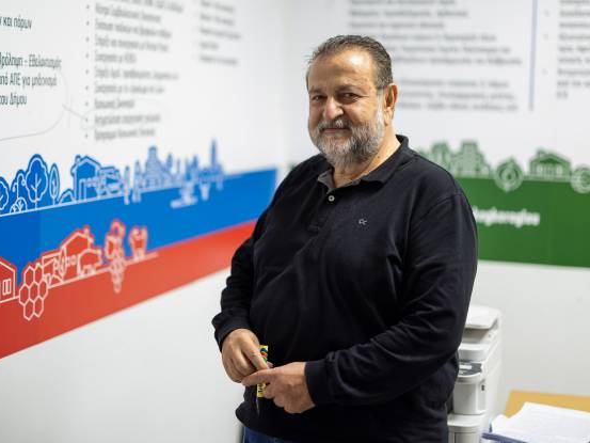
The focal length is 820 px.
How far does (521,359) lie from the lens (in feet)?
11.6

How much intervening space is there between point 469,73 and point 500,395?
4.60ft

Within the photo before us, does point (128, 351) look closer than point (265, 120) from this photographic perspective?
Yes

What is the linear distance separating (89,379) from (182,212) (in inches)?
28.9

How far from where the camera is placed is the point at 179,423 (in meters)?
2.99

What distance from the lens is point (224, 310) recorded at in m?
1.89

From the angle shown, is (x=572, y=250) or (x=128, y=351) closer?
(x=128, y=351)

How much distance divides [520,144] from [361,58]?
1.93 metres

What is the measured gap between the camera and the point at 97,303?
2438 mm

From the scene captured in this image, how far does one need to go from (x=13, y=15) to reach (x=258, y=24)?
5.36 feet

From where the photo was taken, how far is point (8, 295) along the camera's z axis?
80.7 inches

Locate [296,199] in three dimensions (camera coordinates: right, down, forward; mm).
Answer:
(2, -51, 1846)

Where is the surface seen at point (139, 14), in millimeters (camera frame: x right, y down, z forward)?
(-495, -658, 2604)

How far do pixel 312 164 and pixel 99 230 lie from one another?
82cm

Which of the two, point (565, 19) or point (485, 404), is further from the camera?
point (565, 19)

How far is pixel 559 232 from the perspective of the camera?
3.43 metres

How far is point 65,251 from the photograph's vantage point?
7.46ft

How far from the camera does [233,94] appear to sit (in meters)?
3.32

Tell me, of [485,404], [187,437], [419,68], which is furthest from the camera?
[419,68]

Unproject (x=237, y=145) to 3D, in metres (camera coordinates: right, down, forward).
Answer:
(-0.24, -0.31, 3.37)

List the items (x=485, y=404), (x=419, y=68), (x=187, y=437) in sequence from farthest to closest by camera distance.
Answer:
(x=419, y=68), (x=187, y=437), (x=485, y=404)

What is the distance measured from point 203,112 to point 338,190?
4.74 feet

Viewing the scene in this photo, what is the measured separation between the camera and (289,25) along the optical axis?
3.79m
